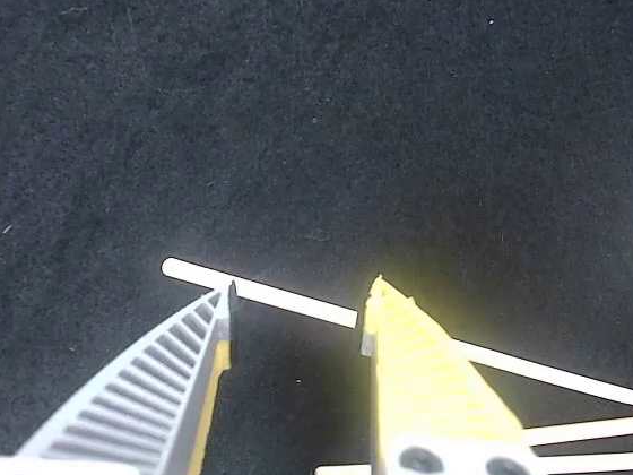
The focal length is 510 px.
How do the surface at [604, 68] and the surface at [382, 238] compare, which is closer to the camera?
The surface at [382, 238]

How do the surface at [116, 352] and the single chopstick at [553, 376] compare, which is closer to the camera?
The surface at [116, 352]

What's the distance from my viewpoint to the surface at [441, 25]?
0.196 m

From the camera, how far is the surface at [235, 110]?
0.172 m

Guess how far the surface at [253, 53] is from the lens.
0.176 m

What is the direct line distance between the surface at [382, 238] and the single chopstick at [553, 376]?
0.081 m

